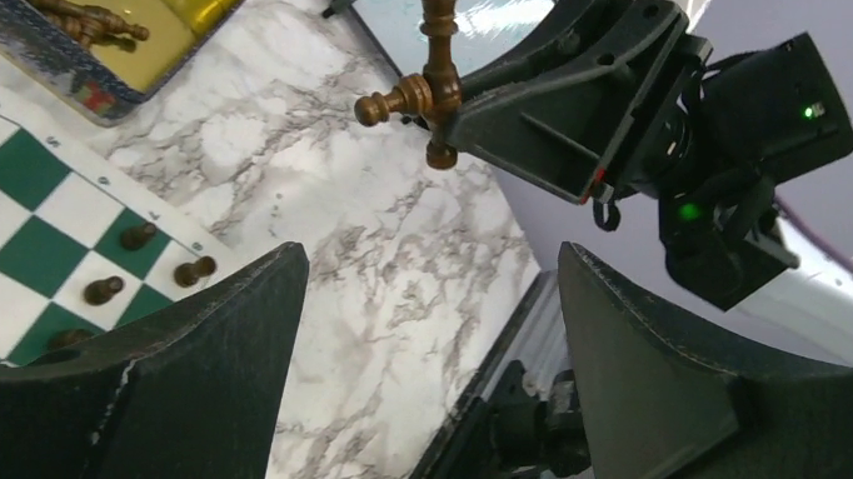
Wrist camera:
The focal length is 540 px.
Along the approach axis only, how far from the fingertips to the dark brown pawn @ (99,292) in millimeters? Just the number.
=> 77
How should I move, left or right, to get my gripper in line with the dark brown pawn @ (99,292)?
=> left
